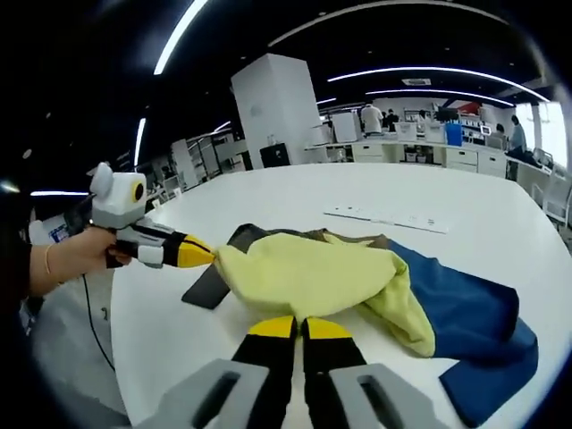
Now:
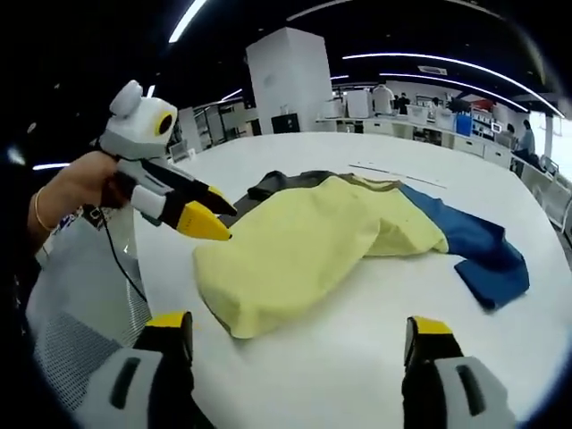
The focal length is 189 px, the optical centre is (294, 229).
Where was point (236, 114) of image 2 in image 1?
[229, 145]
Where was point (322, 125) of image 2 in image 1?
[311, 153]
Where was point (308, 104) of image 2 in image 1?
[296, 132]
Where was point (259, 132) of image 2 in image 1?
[250, 165]
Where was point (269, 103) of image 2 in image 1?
[257, 135]
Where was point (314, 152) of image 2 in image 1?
[291, 194]
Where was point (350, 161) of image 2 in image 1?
[328, 207]
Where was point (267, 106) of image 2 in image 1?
[255, 138]
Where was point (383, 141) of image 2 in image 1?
[371, 170]
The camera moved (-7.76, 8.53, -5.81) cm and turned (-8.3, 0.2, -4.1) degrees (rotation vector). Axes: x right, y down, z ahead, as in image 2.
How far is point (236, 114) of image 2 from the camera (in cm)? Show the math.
Same point in image 1: (229, 145)
Lens distortion: too large to triangulate
Depth ~ 508.8 cm
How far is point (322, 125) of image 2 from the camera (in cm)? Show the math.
Same point in image 1: (311, 153)
Lens distortion: too large to triangulate
Depth ~ 269.7 cm
